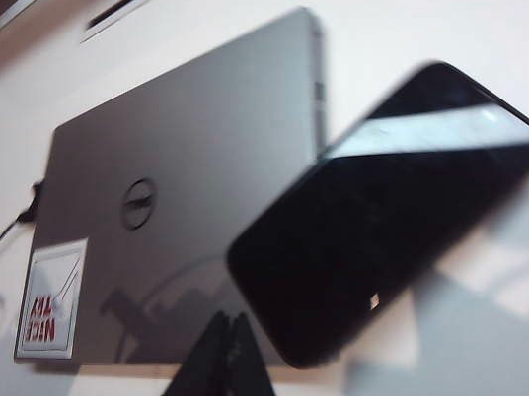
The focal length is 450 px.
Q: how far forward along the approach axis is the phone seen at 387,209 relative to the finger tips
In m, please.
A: 0.115 meters in the pointing direction.
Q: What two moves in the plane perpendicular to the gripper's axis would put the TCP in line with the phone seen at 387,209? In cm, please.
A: Move the gripper 6.2 centimeters to the right and 5.6 centimeters down.
